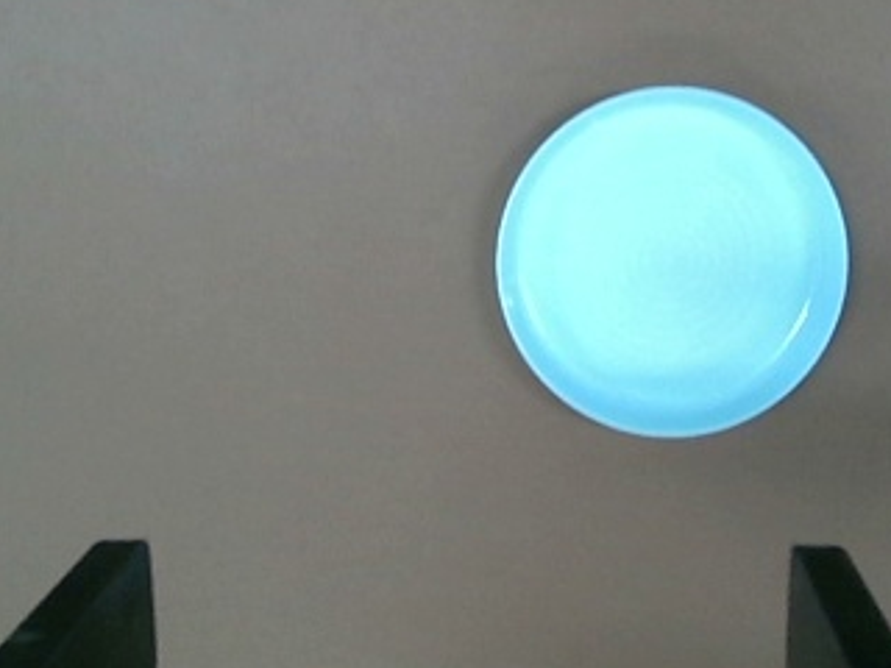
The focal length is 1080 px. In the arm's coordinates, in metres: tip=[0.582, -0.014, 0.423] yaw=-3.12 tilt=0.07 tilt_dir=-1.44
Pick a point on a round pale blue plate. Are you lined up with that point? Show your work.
Round pale blue plate: at (675, 249)
Where the gripper would land: (527, 303)
Error right in the picture ≈ 0.081 m
Error up in the picture ≈ 0.027 m
Picture right, in the arm's axes = (cos(yaw), sin(yaw)) = (cos(-3.12), sin(-3.12)) = (-1.000, -0.022)
Picture up, in the arm's axes = (-sin(yaw), cos(yaw)) = (0.022, -1.000)
Move = error right × picture right + error up × picture up = 0.081 × (-1.000, -0.022) + 0.027 × (0.022, -1.000) = (-0.080, -0.029) m
Target = tip + move = (0.582, -0.014) + (-0.080, -0.029) = (0.502, -0.043) m
Distance to move = √((-0.080)² + (-0.029)²) = 0.085 m
Lined up (within 0.02 m)? 0.085 ≥ 0.02, so no
